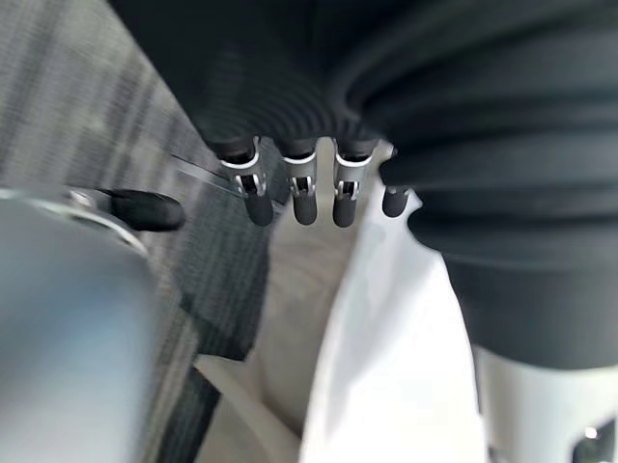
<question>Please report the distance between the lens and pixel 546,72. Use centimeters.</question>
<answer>4.5 centimeters</answer>
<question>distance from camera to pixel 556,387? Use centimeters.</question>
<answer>7.3 centimeters</answer>
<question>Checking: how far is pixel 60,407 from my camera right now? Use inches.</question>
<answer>5.9 inches</answer>
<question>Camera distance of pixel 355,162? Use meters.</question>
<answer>0.130 meters</answer>
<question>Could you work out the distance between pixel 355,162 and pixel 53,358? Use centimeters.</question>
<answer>19.0 centimeters</answer>
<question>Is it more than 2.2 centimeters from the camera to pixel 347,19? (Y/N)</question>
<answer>Y</answer>
